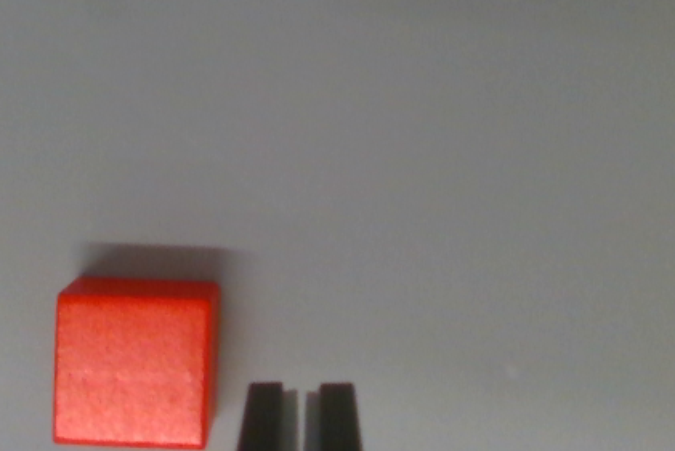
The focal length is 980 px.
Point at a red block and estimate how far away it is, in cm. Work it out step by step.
Position in the image: (135, 339)
Edges: (56, 359), (214, 366)
Size in the image = √((214 − 56)² + (366 − 359)²) = 158 px
Physical size ≈ 4.5 cm
Depth = focal length × physical size ÷ size in the image = 980 × 4.5 ÷ 158 = 27.9 cm
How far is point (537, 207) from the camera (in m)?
0.30
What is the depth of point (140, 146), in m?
0.30
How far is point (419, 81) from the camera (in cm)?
29.5
